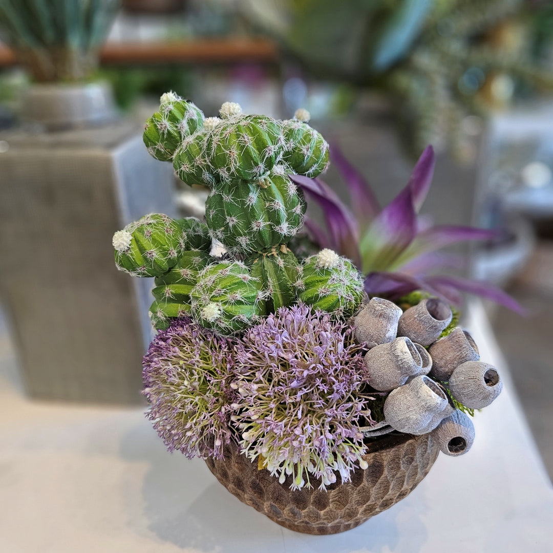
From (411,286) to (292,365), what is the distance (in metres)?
0.14

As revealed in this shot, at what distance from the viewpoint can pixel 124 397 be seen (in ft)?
1.93

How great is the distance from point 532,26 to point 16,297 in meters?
1.15

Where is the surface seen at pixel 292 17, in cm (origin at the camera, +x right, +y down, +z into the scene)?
(2, -38, 74)

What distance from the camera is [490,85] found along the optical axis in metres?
0.75

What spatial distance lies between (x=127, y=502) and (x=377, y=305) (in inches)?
11.6

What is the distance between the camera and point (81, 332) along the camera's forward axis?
1.86 ft

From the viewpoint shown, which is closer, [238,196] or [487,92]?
[238,196]

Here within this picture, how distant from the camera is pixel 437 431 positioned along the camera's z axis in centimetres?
31

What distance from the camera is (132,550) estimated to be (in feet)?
1.28

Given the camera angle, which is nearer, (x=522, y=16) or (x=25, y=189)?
(x=25, y=189)

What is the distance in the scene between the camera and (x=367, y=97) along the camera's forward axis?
30.2 inches

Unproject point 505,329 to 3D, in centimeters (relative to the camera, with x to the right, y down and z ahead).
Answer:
(64, 15, 139)

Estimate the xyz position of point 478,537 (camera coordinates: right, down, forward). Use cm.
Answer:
(16, 20, 39)

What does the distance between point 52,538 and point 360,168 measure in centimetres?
60

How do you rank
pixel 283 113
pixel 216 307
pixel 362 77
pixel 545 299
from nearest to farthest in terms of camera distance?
1. pixel 216 307
2. pixel 362 77
3. pixel 283 113
4. pixel 545 299

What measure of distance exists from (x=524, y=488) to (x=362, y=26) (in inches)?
22.1

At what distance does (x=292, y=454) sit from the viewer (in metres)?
0.29

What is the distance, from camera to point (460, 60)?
27.2 inches

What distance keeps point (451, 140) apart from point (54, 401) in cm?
61

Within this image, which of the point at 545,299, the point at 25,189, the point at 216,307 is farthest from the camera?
the point at 545,299

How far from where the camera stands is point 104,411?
58 cm

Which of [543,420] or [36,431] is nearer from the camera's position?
[36,431]
